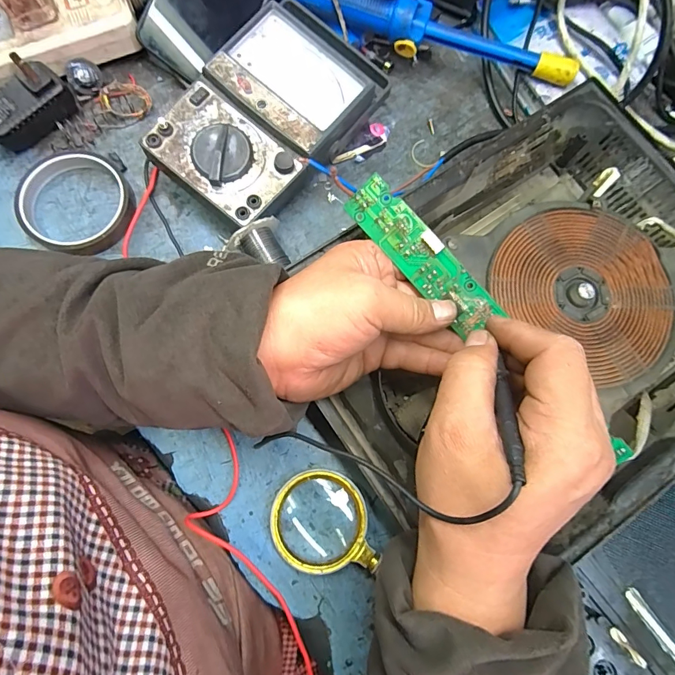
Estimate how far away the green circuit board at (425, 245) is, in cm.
26.7
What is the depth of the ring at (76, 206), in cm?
34.2
